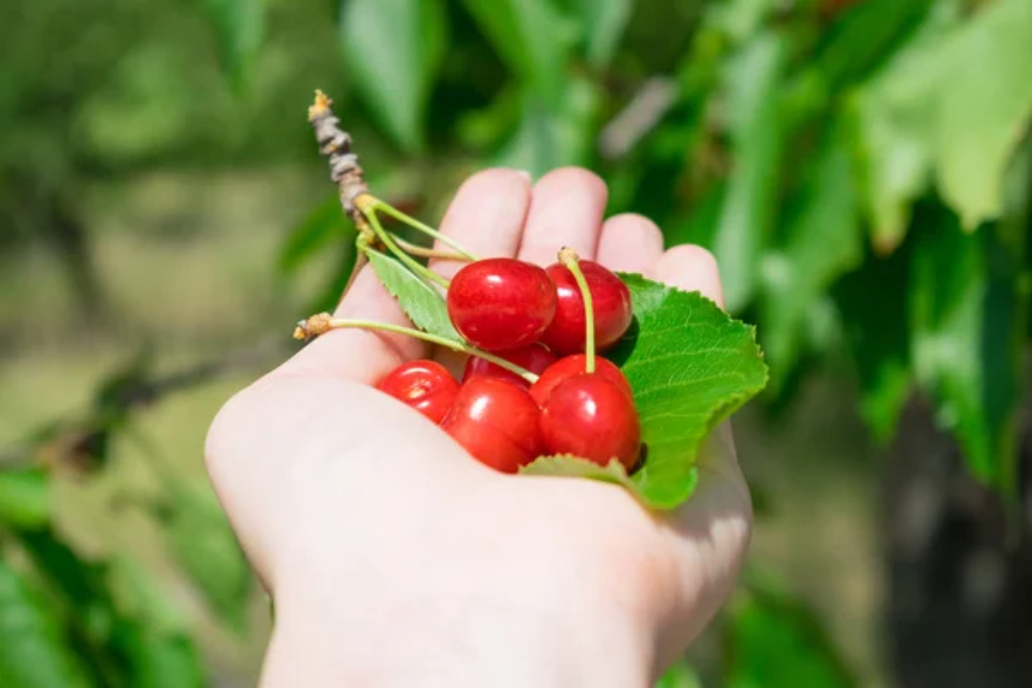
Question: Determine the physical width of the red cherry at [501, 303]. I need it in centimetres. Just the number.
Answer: 2.2

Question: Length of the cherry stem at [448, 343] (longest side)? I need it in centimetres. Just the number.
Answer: 5.1

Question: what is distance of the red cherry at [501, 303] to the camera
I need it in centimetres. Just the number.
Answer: 33.8

